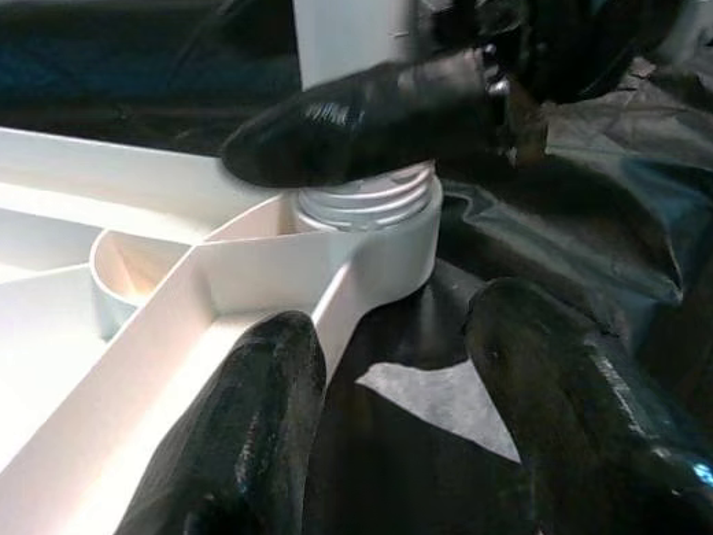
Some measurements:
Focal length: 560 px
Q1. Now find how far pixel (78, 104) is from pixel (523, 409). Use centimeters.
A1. 33.4 cm

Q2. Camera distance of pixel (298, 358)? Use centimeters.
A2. 8.1 cm

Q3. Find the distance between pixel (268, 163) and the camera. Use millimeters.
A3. 162 mm

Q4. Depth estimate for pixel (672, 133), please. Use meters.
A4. 0.288 m

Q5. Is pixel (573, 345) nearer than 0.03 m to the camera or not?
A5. no

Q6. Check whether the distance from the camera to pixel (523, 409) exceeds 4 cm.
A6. yes

